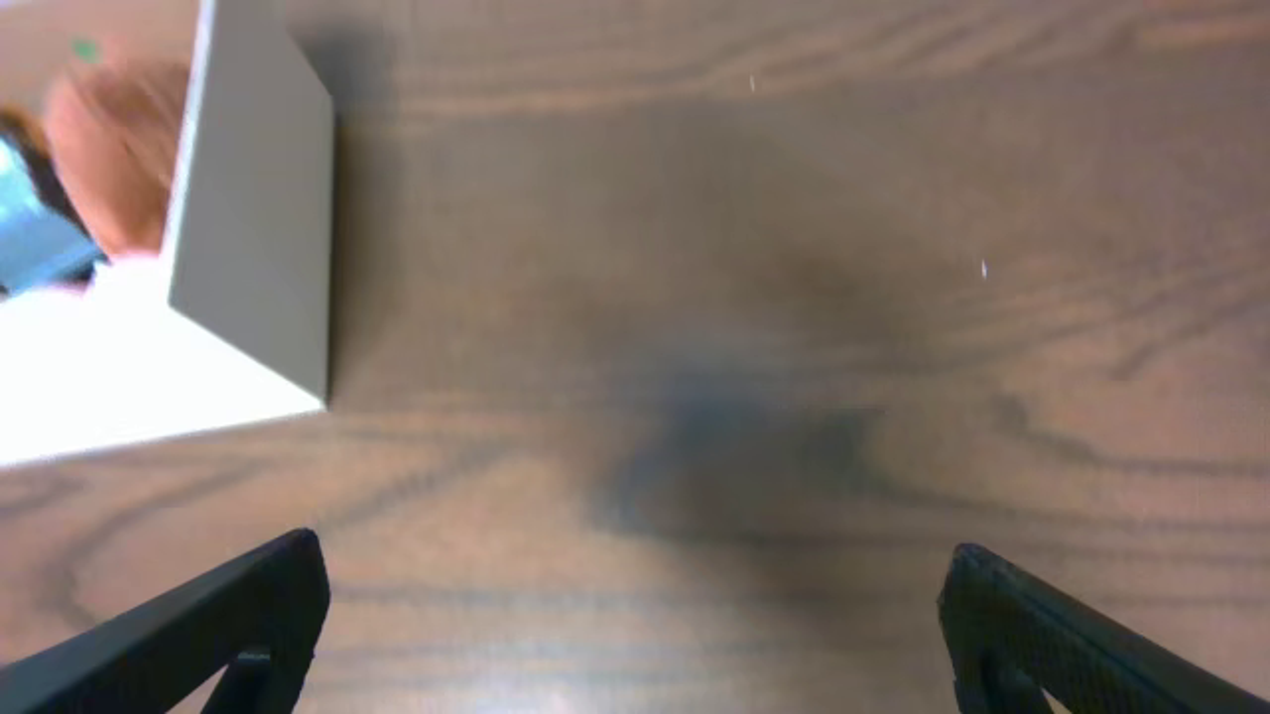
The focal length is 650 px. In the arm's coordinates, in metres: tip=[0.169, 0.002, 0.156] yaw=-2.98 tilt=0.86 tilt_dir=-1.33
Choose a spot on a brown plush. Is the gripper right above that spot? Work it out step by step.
Brown plush: at (116, 100)
Where the gripper would land: (670, 625)
Error right in the image: about -0.205 m
Error up in the image: about 0.181 m
Image right, in the arm's axes = (cos(yaw), sin(yaw)) = (cos(-2.98), sin(-2.98)) = (-0.987, -0.161)
Image up, in the arm's axes = (-sin(yaw), cos(yaw)) = (0.161, -0.987)
Move = error right * image right + error up * image up = -0.205 * (-0.987, -0.161) + 0.181 * (0.161, -0.987) = (0.231, -0.146) m
Target = tip + move = (0.169, 0.002) + (0.231, -0.146) = (0.400, -0.144) m
Distance to move = sqrt(0.231^2 + (-0.146)^2) = 0.273 m
Lined up (within 0.02 m)? 0.273 >= 0.02, so no
